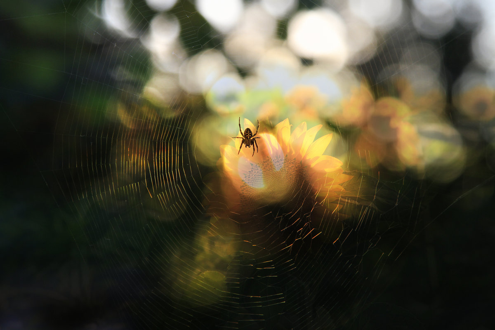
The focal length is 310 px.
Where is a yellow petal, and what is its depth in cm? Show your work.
Pixel: (326, 163)
Edge pixels: (309, 163), (342, 163)
Size in the image = 342 − 309 = 33 px
True size ≈ 3.8 cm
Distance from the camera = focal length × true size / size in the image = 310 × 3.8 / 33 = 35.7 cm
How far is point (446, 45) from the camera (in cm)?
39.0
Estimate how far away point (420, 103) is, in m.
0.399
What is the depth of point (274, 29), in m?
0.375
